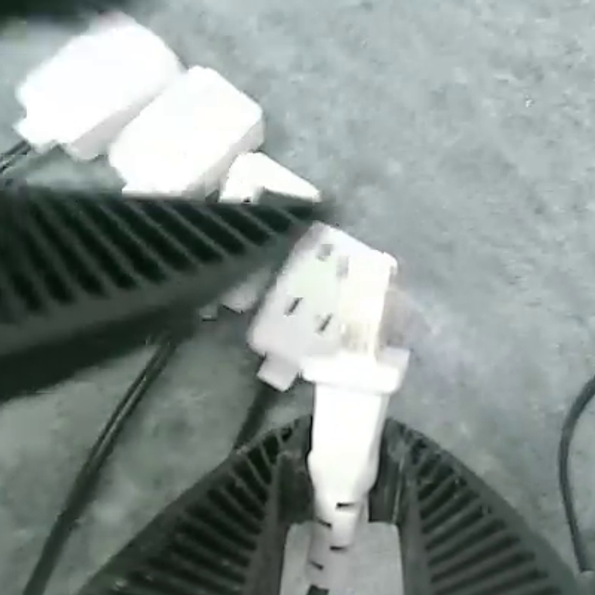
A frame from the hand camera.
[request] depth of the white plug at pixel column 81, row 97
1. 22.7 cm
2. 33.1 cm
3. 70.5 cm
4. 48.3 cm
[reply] 1
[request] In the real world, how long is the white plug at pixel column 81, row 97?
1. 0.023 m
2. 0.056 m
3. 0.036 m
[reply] 2
